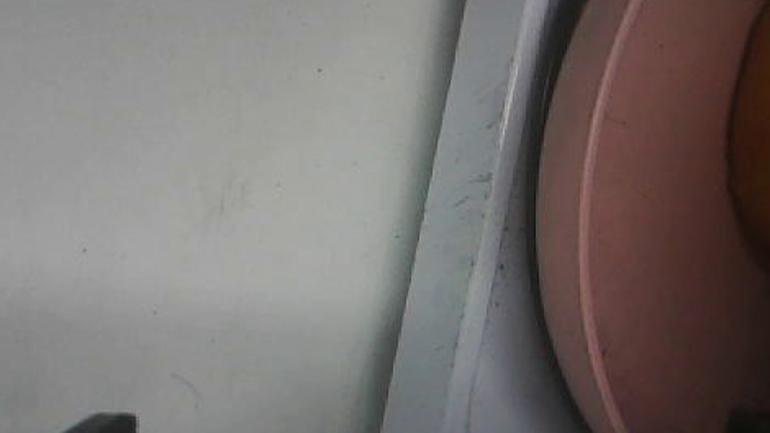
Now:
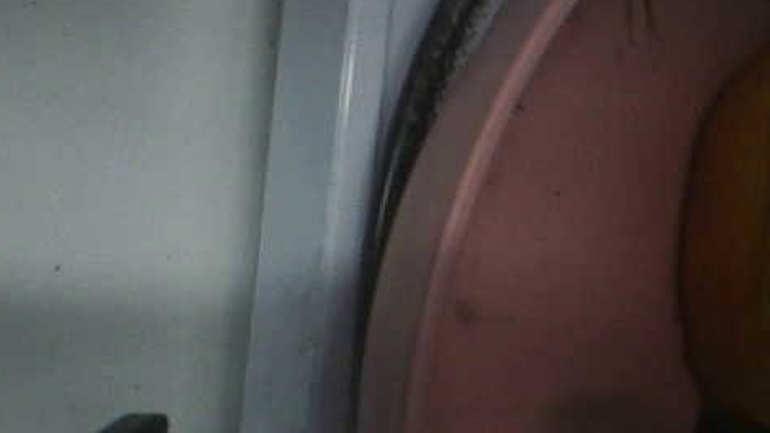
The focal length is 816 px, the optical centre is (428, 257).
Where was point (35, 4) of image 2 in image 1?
out of view
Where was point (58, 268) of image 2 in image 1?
[324, 65]
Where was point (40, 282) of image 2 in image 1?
[313, 72]
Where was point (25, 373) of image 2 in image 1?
[300, 133]
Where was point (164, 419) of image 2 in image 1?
on the gripper
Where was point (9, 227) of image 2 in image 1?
[300, 30]
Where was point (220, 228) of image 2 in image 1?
[422, 58]
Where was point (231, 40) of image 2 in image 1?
out of view
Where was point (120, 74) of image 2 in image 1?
out of view
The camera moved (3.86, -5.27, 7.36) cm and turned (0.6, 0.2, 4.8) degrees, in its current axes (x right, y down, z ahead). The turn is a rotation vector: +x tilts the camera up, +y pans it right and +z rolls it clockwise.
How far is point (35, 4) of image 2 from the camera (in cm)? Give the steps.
Match in image 1: out of view, so can't triangulate
Depth by eye ≈ 15.8 cm
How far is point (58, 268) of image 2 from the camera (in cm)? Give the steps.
Match in image 1: (324, 65)
Lens distortion: small
Corrected for the turn = (324, 65) rotated by (-0.6, -0.2, -4.8) degrees = (306, 83)
Shift in x = 306 − 58 = 248 px
Pixels from centre = 306 − 428 = -122 px
Depth = (focal length × move right − pixels from centre × move ahead) / shift = (816 × 3.86 − (-122) × 7.36) / 248 = (3149.76 − (-897.92)) / 248 = 4047.68 / 248 = 16.3 cm
